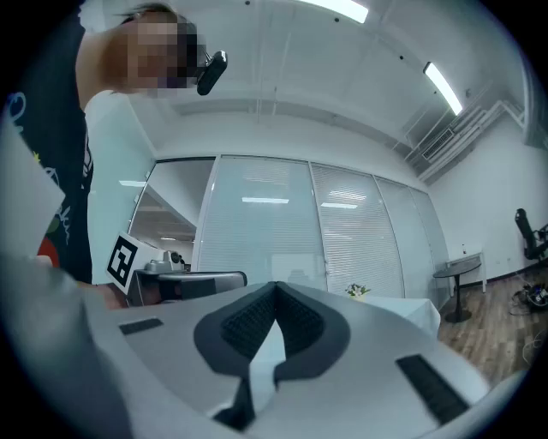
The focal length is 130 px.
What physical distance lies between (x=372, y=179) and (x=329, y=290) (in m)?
1.789

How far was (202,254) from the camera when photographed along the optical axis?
3.260ft

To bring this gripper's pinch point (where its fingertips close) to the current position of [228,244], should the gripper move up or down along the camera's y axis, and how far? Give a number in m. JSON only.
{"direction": "down", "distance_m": 0.163}

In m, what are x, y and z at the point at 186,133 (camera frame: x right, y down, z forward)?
(-1.369, -1.329, 1.536)

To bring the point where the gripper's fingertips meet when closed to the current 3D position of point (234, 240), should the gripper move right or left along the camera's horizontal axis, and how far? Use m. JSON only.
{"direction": "left", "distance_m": 0.348}

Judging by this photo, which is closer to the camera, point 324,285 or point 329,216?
point 324,285

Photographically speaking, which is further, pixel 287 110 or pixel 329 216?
pixel 287 110

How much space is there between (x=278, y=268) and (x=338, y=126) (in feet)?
9.464

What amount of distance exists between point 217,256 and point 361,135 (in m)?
3.499

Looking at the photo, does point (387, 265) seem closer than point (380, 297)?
No

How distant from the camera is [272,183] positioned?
4.483ft

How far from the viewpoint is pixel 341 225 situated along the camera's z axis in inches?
51.14

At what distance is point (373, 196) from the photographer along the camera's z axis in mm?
1568

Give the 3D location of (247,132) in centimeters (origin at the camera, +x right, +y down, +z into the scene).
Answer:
(-40.3, -128.6, 167.4)

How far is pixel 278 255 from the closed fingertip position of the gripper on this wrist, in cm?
101.6

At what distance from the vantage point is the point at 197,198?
270.1 cm

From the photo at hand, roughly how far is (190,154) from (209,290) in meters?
1.808

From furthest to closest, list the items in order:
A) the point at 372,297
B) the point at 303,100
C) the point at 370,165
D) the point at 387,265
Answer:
1. the point at 370,165
2. the point at 303,100
3. the point at 387,265
4. the point at 372,297

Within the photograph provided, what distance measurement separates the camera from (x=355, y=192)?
5.030 feet

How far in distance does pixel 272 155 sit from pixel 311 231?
1033 millimetres

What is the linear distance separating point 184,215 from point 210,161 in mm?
1581

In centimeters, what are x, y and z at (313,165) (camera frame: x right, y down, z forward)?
(51.1, -72.3, 159.8)

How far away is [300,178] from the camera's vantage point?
1.455 m

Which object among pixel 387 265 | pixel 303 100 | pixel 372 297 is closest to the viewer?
pixel 372 297

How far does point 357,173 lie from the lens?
1705 millimetres

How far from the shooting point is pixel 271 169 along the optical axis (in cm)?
144.6

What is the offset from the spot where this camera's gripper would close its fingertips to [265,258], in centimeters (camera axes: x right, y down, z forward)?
(-7.9, 27.5, 95.5)
